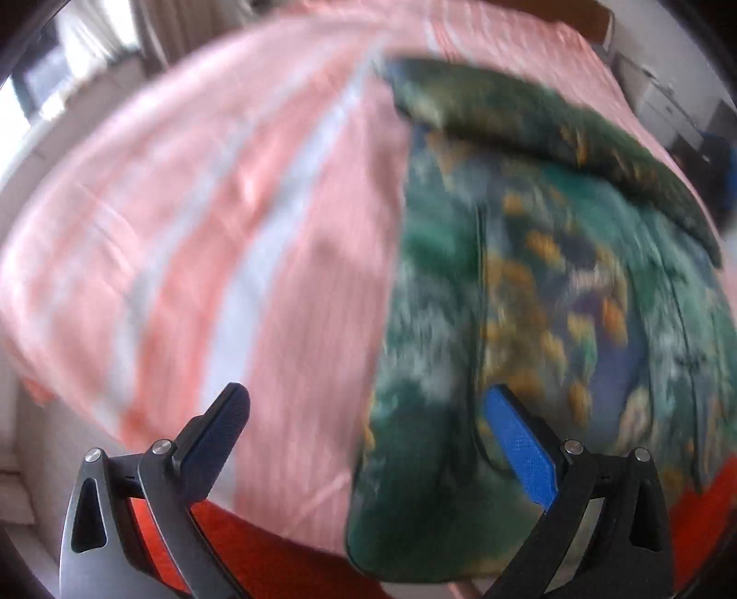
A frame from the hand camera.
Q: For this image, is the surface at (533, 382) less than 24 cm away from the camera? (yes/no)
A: Yes.
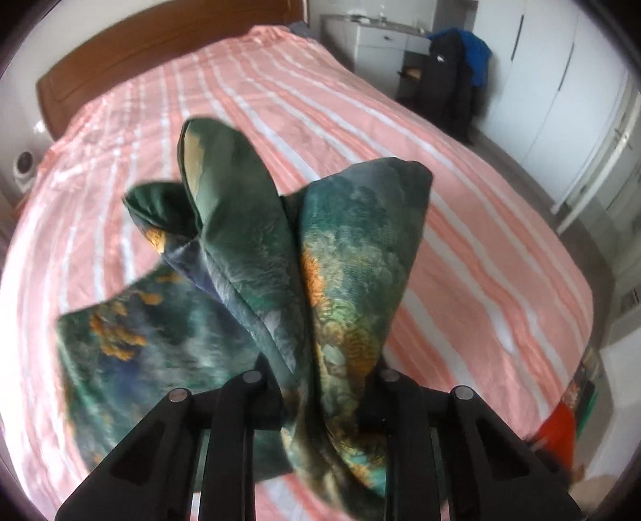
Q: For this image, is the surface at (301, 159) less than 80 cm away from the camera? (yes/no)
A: Yes.
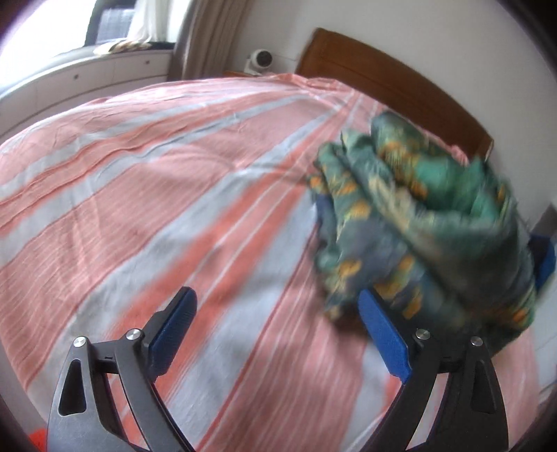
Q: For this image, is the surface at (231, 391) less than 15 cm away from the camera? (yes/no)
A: Yes.
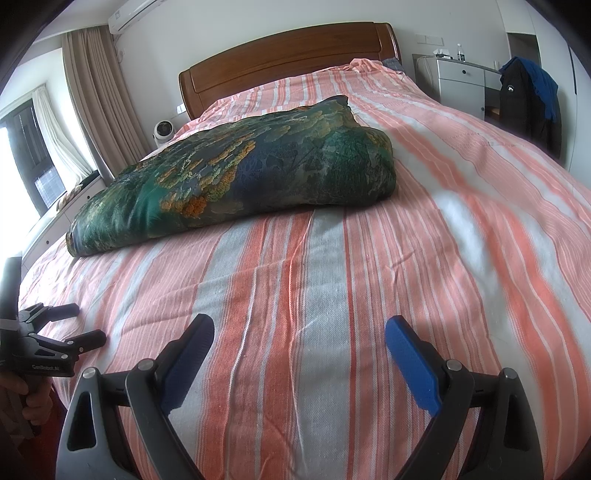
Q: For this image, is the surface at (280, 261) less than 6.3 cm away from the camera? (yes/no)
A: No.
